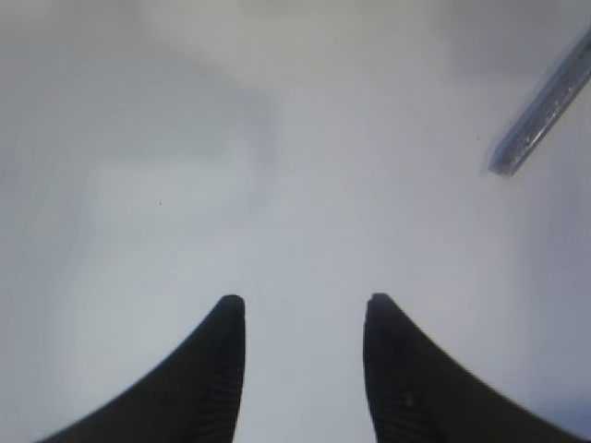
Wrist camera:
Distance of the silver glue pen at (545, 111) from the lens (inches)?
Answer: around 11.6 inches
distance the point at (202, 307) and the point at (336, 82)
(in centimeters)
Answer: around 18.3 centimeters
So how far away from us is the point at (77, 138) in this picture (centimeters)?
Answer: around 31.9 centimeters
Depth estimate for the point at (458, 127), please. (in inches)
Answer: around 12.0 inches
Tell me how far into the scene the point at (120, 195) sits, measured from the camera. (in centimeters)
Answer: around 32.1 centimeters
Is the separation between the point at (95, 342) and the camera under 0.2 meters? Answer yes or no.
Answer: no
